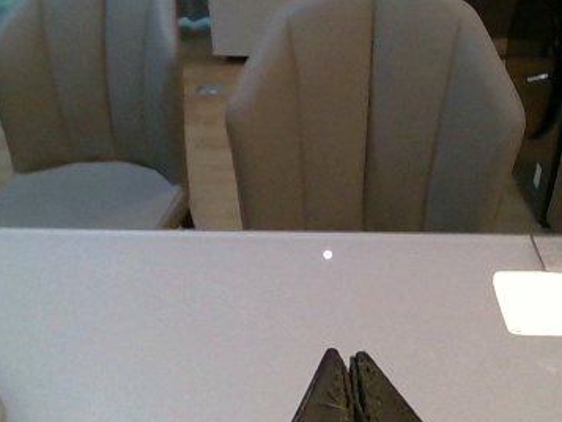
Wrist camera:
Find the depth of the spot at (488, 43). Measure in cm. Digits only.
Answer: 101.3
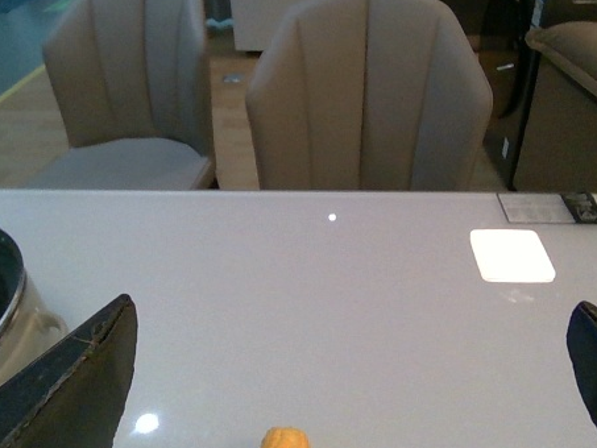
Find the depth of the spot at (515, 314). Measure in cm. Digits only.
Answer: 58.8
